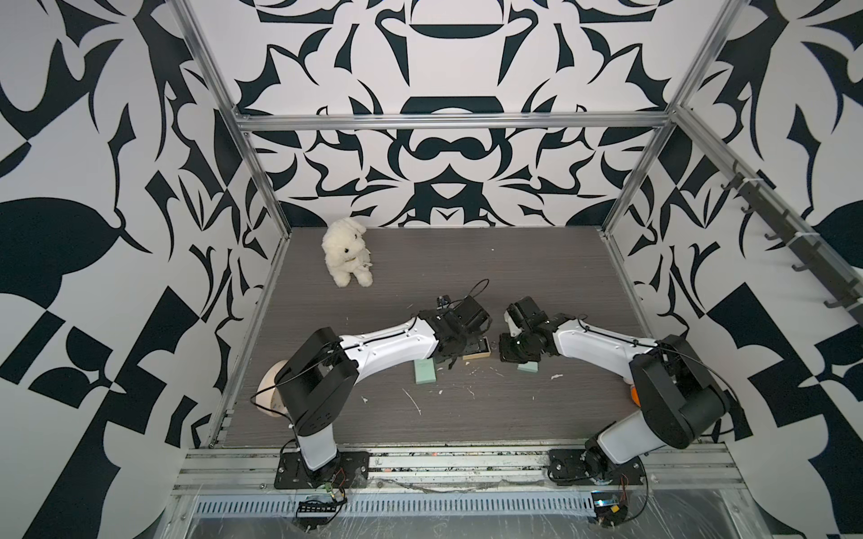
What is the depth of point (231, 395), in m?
0.908
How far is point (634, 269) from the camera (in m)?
1.149
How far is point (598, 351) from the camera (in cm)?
56.5
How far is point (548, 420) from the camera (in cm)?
82.8
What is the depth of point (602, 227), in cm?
126.7
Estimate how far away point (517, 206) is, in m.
1.210
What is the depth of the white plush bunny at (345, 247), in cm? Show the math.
Opposite edges: (340, 218), (350, 276)
Real span ≈ 17.9 cm
Apparent span = √((350 - 340)² + (276 - 218)²) = 59 px
Focal length ≈ 340 px
Distance from the camera = focal length · real span / apparent span = 340 · 17.9 / 59 = 103.2 cm
